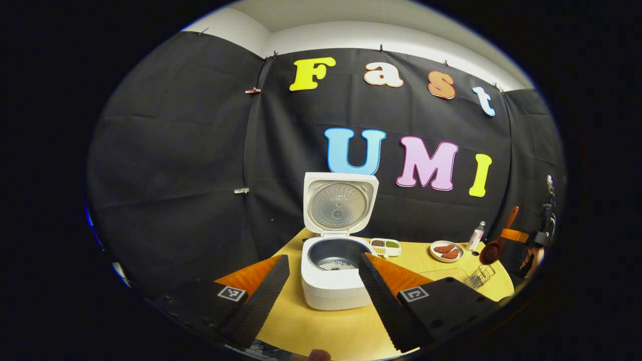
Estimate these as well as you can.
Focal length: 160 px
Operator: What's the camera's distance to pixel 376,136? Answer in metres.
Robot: 0.771
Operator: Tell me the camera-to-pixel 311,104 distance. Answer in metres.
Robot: 0.812
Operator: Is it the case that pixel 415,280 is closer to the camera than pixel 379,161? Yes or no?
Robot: Yes
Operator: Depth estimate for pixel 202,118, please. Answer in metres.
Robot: 0.585
